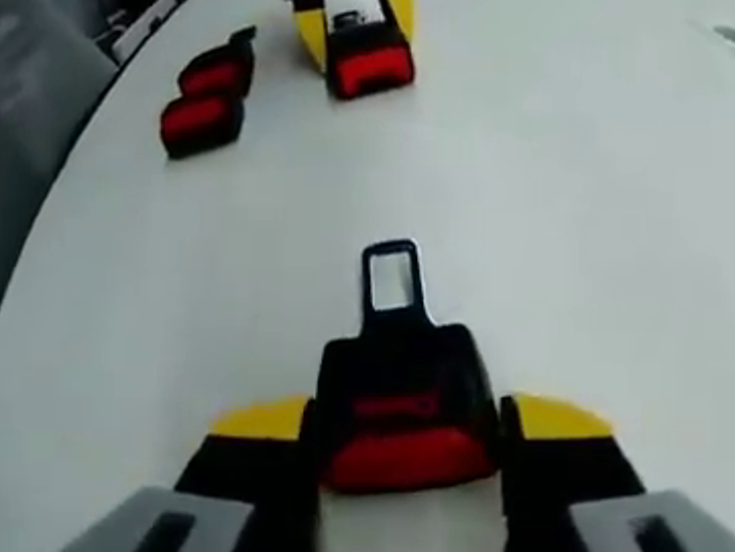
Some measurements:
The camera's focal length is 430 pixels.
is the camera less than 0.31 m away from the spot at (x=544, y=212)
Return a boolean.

true

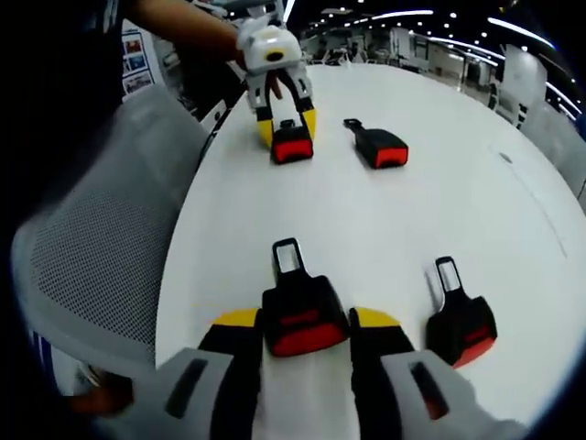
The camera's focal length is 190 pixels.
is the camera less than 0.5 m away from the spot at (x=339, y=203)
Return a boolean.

true

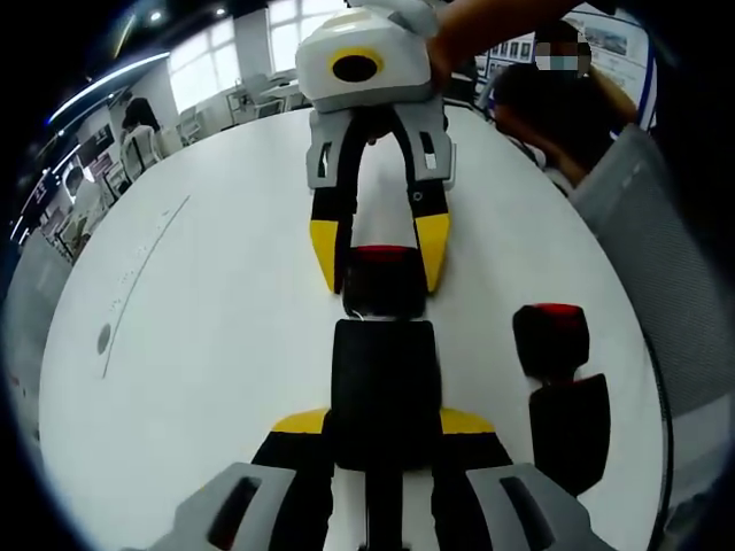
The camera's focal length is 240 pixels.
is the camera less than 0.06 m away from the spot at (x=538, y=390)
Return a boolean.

false

